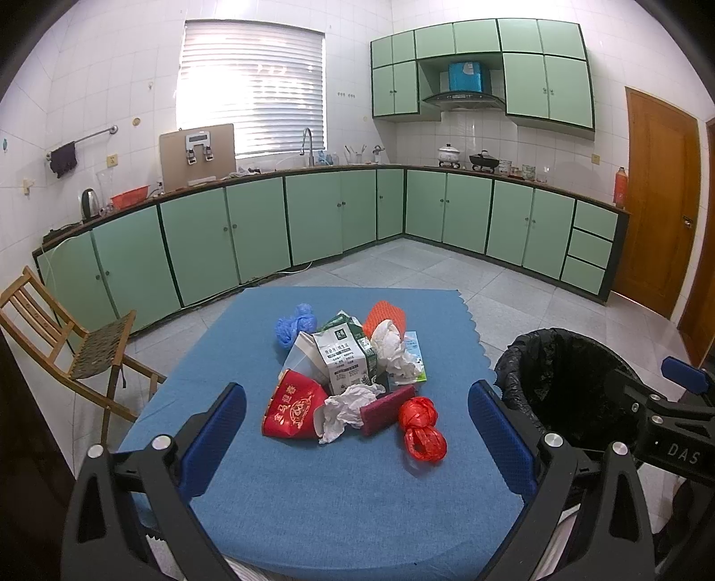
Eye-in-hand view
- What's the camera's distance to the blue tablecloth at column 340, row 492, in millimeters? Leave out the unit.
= 245
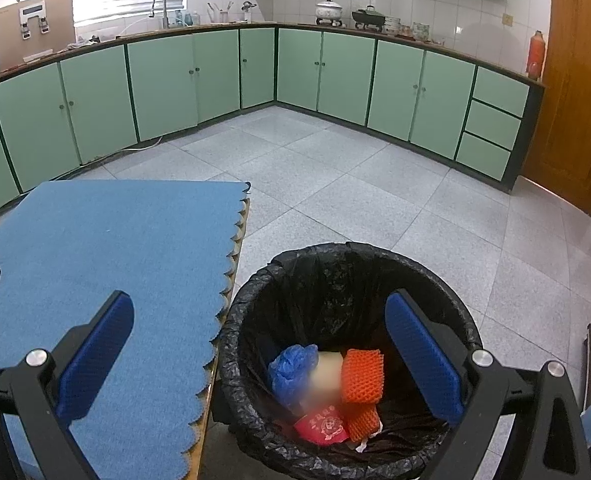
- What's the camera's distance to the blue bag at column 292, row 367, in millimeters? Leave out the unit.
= 442
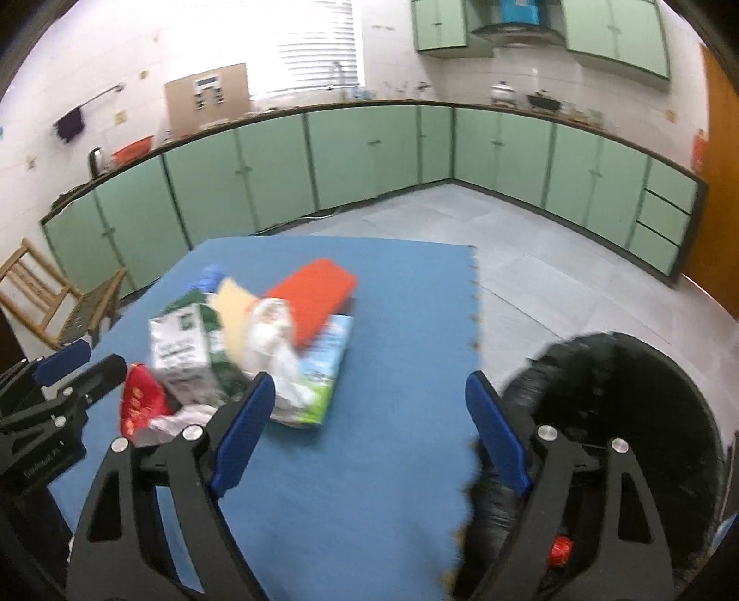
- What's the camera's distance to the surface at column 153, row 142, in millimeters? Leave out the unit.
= 1125
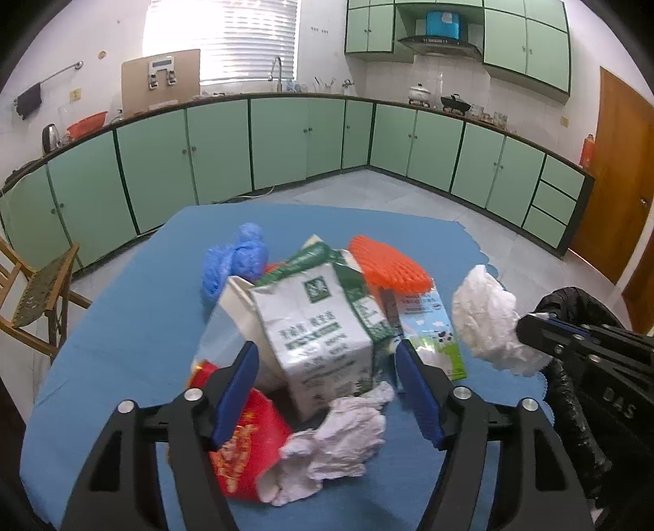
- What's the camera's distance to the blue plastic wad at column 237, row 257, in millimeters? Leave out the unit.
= 219
